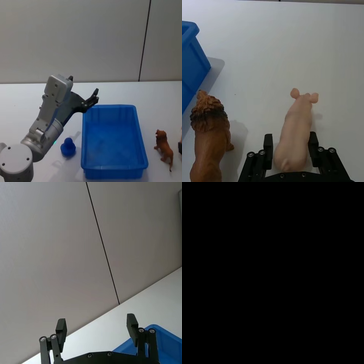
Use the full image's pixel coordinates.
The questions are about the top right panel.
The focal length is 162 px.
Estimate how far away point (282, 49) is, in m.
0.289
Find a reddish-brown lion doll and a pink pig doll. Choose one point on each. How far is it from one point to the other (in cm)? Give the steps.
Reddish-brown lion doll: at (209, 143), depth ≈ 14.2 cm
Pink pig doll: at (296, 130), depth ≈ 15.8 cm
Offset across the image ≈ 7.9 cm
Depth offset = 15.8 − 14.2 = 1.6 cm
Distance = √(offset across the image² + depth offset²) = √(7.9² + 1.6²) = 8.1 cm
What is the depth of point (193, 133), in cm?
20.2
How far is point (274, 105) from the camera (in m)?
0.220
